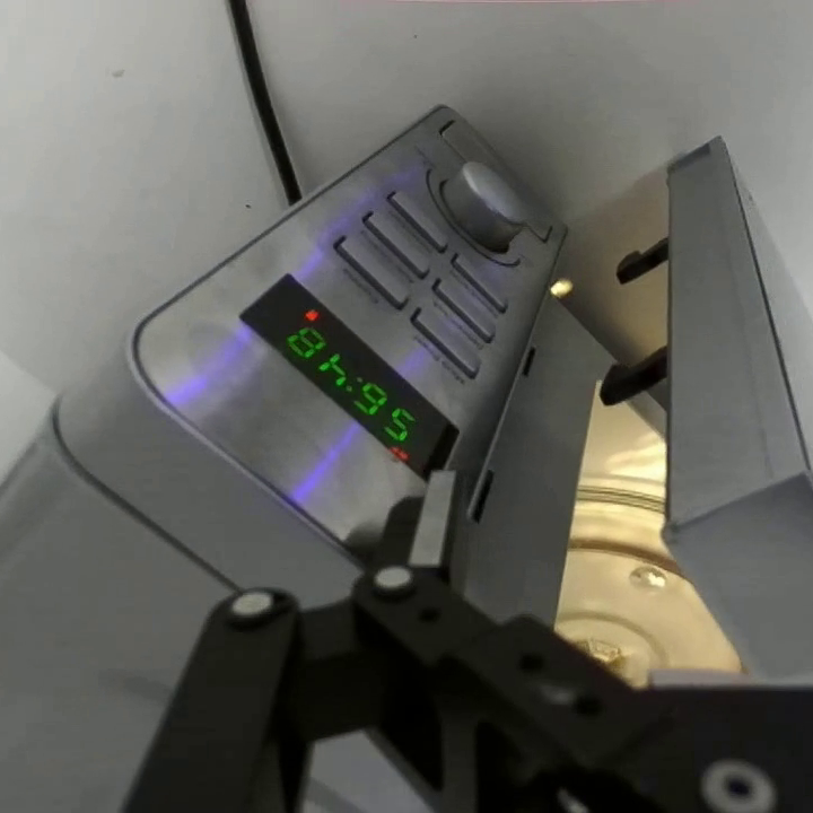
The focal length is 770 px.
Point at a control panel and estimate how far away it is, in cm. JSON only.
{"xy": [351, 338], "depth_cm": 18.1}
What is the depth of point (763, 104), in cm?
32.5
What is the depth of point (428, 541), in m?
0.13
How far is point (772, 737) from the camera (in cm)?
7.9
